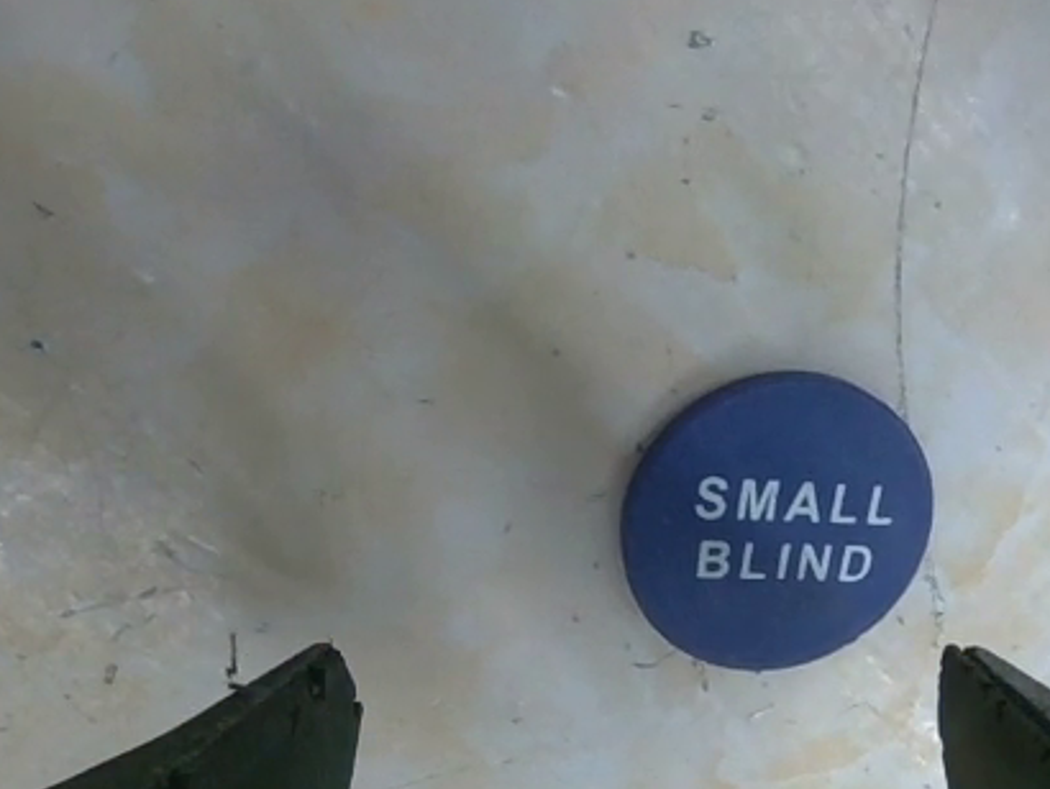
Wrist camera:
Operator: The round blue SMALL BLIND token width? I need it in m. Roughly is fine.
Robot: around 0.05 m
